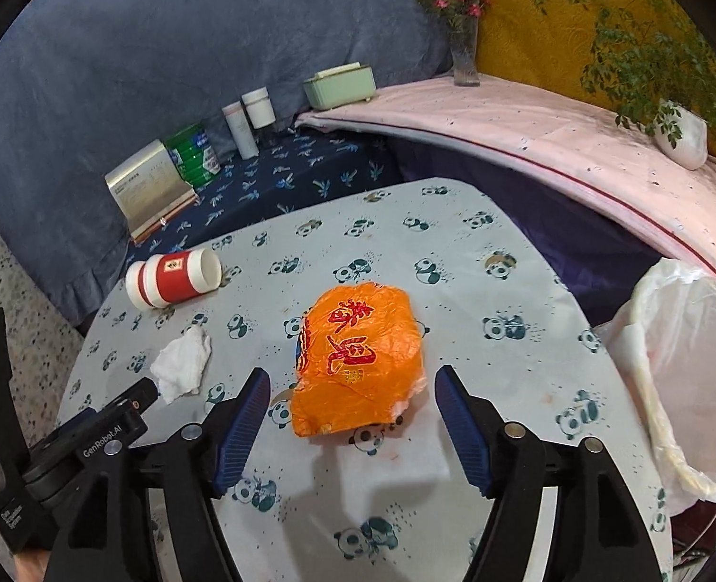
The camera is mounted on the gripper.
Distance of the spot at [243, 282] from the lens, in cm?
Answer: I'd say 31.4 cm.
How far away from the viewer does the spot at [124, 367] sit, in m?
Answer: Around 0.268 m.
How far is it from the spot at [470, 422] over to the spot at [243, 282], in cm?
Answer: It's about 29.1 cm.
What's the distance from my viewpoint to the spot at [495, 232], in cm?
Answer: Somewhere near 28.2 cm.
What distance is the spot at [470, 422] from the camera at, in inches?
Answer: It's roughly 3.1 in from the lens.
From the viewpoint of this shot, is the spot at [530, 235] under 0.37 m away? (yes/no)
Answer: no
